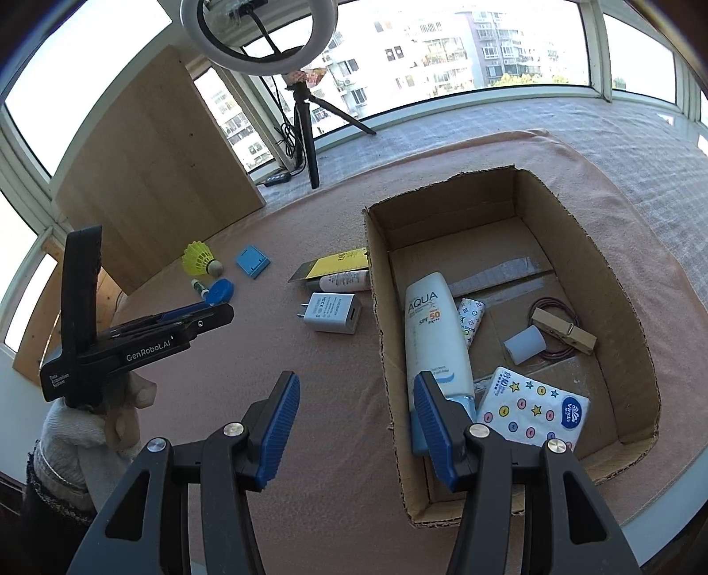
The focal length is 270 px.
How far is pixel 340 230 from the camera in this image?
1.135 ft

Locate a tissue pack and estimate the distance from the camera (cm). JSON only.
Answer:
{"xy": [536, 412], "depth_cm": 13.1}

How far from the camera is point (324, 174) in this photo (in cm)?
46.0

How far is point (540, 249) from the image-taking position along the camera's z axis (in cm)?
21.5

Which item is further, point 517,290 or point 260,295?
point 260,295

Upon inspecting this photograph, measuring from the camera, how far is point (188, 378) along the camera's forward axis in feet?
1.036

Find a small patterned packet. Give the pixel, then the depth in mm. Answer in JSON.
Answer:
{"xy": [471, 319], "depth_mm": 203}

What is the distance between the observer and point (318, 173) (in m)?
0.471

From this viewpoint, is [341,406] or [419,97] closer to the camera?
[341,406]

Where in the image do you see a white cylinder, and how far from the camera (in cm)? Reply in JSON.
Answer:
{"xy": [525, 345], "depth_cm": 17.6}

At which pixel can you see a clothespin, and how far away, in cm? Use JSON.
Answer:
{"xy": [564, 330], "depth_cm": 16.3}

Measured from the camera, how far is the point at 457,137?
1.259 feet

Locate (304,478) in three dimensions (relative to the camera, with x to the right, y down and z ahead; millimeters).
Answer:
(-43, 147, 198)

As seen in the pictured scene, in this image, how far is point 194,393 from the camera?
0.297 meters

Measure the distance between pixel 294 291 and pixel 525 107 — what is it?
1.980ft

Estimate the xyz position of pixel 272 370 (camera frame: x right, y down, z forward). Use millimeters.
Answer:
(-86, 66, 270)

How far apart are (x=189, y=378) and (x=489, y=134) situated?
610 mm

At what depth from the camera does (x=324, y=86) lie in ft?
1.447

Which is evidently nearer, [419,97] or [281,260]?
[281,260]

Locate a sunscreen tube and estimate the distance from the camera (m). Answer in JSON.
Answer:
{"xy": [436, 327], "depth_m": 0.181}

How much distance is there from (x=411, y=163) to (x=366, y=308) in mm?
259
